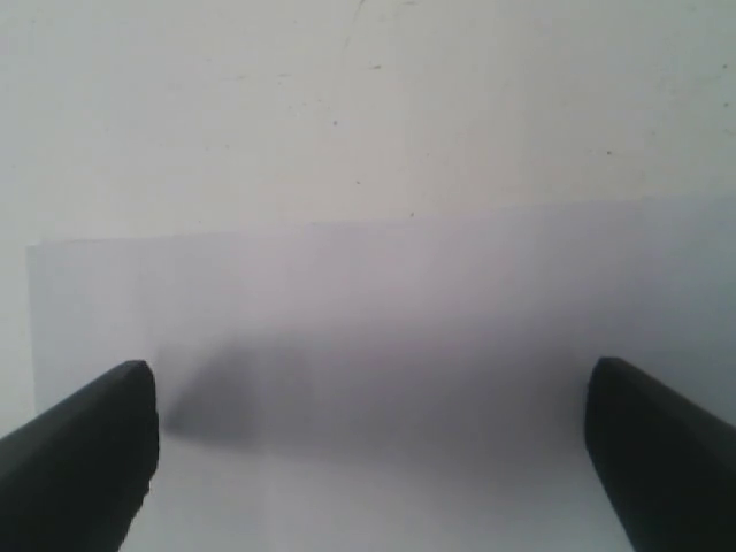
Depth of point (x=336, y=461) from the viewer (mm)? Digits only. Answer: 131
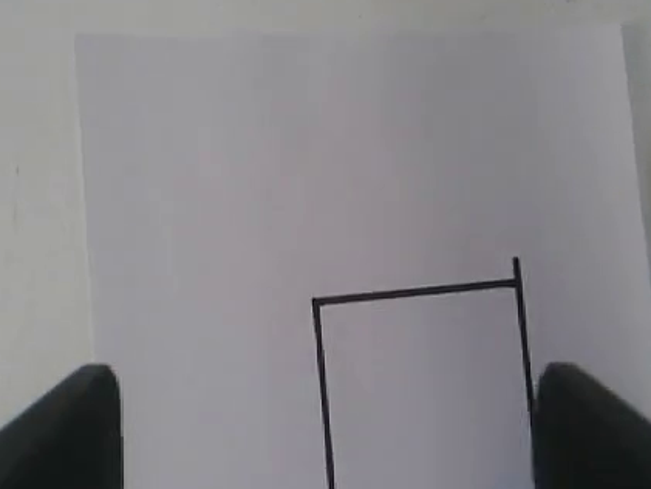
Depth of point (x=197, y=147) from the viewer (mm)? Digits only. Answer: 284
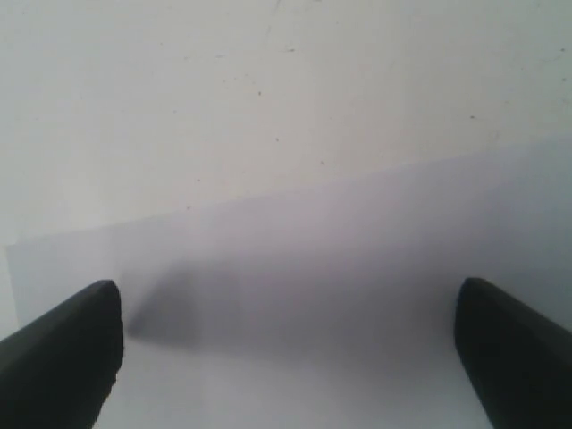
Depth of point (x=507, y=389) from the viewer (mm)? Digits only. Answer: 97
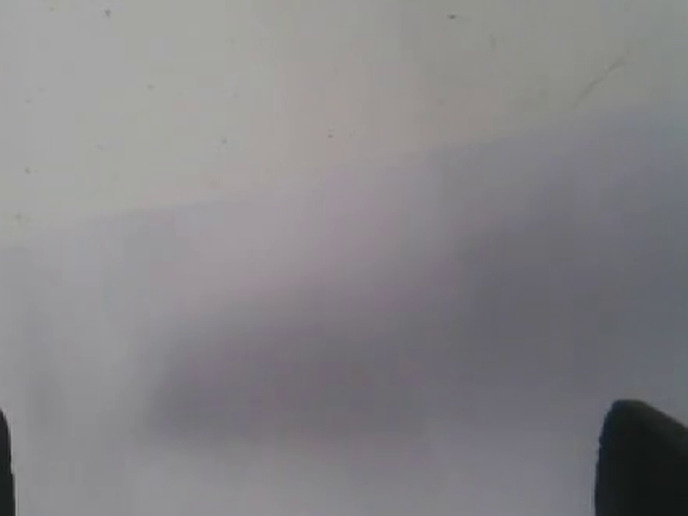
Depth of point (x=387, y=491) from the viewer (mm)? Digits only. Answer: 155
